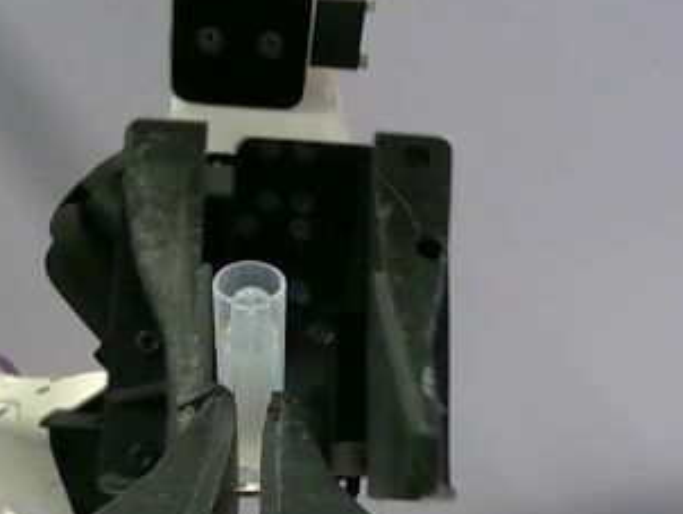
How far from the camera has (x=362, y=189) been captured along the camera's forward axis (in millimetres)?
251

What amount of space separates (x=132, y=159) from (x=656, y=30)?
52.7 cm

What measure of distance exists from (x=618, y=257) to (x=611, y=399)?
12.1 cm

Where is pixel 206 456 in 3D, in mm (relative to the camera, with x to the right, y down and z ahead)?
(-17, 26, 112)

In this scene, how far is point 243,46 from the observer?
0.869 feet

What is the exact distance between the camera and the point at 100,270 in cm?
32.8

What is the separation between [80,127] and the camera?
64.2 cm

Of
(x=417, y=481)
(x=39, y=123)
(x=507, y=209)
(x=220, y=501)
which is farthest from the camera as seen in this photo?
(x=507, y=209)

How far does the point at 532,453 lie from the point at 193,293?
23.56 inches

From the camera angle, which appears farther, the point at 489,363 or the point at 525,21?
the point at 489,363

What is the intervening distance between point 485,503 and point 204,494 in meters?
0.70

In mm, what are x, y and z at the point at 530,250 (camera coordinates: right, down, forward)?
(146, -4, 703)

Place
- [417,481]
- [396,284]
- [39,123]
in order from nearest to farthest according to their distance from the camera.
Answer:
[417,481]
[396,284]
[39,123]

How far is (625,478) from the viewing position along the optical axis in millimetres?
757

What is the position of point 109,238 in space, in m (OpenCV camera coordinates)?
(-0.085, -0.006, 0.321)

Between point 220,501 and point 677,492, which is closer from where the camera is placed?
point 220,501

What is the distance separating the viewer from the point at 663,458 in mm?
755

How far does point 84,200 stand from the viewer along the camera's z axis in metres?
0.33

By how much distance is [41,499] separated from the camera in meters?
0.38

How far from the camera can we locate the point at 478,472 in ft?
2.45

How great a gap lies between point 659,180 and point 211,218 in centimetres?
52.5

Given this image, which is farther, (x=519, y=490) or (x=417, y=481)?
(x=519, y=490)

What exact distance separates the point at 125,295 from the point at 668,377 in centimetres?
60.3
